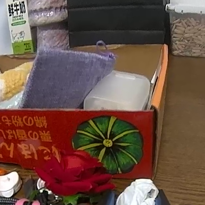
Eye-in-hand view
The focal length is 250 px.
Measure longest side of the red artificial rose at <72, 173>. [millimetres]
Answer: Around 53 millimetres.
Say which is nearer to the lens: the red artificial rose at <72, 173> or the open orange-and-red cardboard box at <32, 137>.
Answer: The red artificial rose.
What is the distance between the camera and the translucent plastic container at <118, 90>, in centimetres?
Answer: Around 29.3 centimetres.
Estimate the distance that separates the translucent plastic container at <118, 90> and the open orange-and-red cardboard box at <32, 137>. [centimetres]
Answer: Around 12.3 centimetres.
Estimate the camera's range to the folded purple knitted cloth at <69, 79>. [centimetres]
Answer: Around 22.5 centimetres.
